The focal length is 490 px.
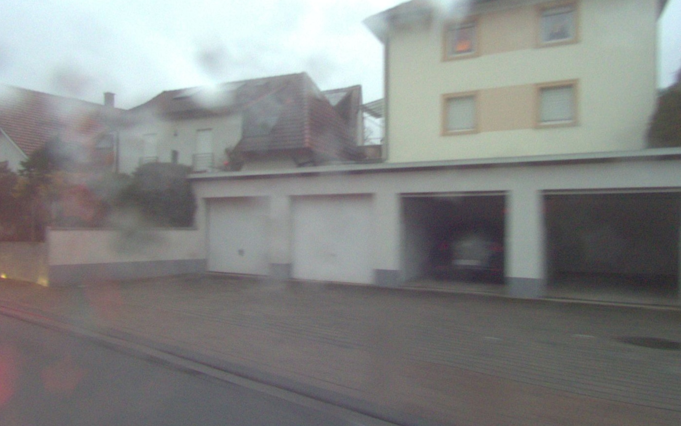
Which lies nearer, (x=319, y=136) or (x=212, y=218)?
(x=212, y=218)

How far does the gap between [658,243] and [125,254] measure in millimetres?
14367

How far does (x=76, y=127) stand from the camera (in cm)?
3341

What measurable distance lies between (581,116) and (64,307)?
1707 centimetres

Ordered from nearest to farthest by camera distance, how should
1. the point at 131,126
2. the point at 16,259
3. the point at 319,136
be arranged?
the point at 16,259 → the point at 319,136 → the point at 131,126

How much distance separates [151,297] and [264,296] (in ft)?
7.73

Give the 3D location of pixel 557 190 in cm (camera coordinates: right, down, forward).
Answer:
(415, -42, 977)

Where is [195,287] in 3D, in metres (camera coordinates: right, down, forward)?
(-3.49, 1.73, 11.55)

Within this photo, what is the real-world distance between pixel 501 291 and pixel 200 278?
7.74m

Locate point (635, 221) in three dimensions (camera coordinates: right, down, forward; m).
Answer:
(8.22, 0.22, 14.40)

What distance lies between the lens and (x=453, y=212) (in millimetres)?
15794

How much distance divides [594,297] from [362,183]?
5267mm

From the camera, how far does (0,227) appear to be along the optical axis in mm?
13201

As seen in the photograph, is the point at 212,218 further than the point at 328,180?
Yes

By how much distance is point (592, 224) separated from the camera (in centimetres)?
1475

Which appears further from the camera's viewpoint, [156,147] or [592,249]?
[156,147]

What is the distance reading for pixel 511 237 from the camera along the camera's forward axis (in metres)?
10.4

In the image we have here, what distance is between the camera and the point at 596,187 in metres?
9.49

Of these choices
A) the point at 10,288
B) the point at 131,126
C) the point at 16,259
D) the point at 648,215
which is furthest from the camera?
the point at 131,126

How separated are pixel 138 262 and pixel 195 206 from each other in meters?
2.26

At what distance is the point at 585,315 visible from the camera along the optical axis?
8.52 meters

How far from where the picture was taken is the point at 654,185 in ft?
29.9

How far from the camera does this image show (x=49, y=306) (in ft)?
35.6
